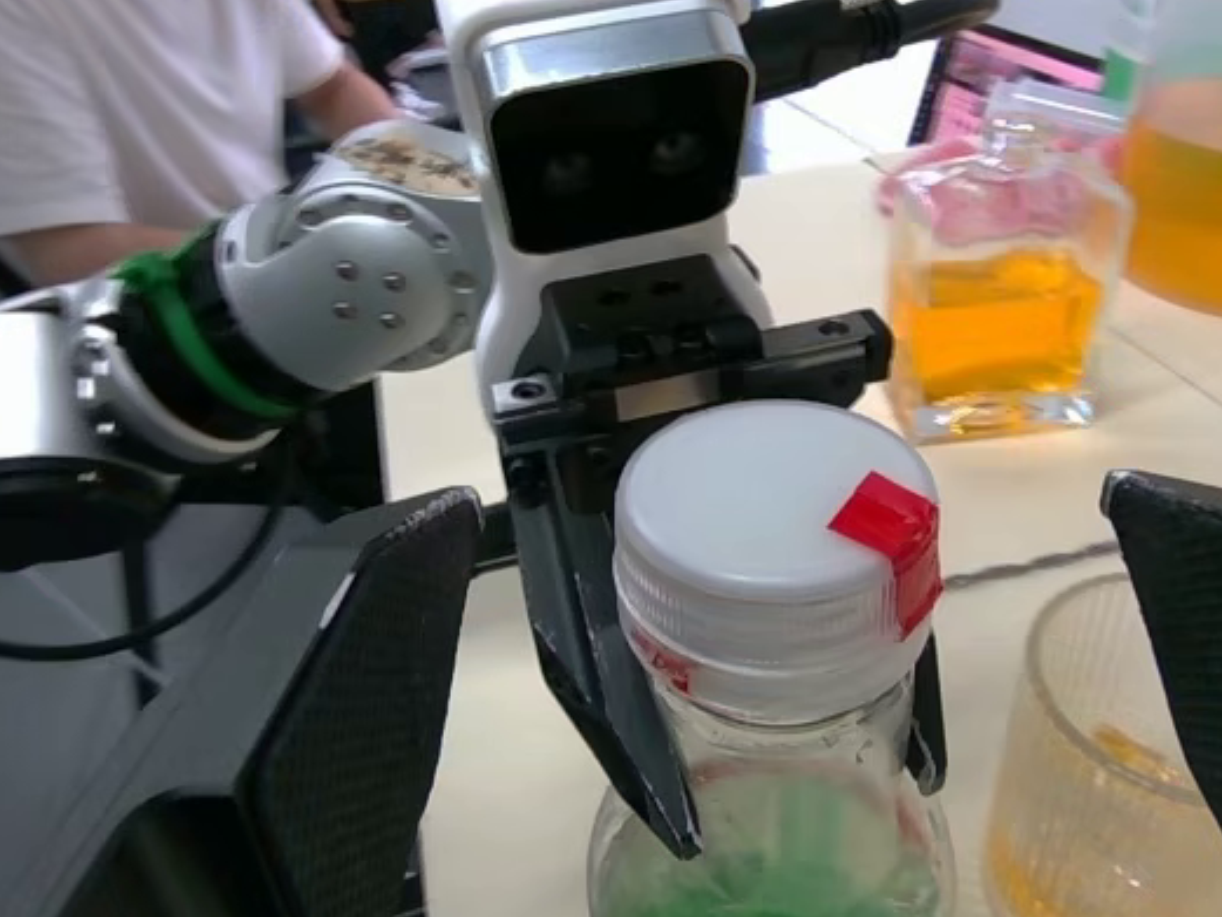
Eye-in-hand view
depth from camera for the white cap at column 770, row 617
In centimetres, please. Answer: That's 9.2 cm.
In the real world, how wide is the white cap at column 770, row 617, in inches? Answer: Looks like 1.4 in.
